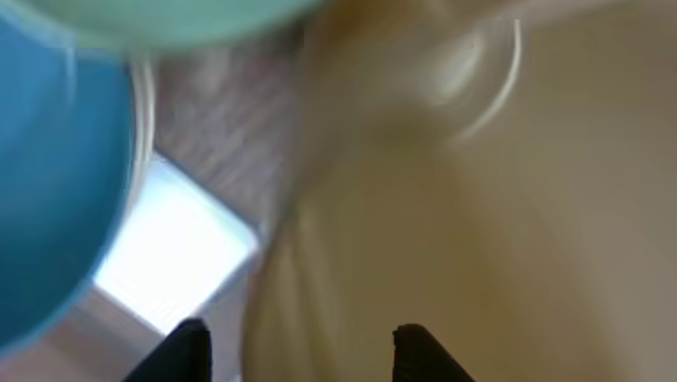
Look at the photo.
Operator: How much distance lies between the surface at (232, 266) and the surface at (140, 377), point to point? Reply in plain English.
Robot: Just about 19.1 centimetres.
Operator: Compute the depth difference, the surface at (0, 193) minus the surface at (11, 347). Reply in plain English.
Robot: Depth difference is 4.1 centimetres.
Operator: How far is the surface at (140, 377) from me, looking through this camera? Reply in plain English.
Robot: Around 7.3 centimetres.
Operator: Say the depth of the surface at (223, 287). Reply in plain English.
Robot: Estimated at 26.8 centimetres.
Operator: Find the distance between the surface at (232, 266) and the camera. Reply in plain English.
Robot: It's about 26.3 centimetres away.
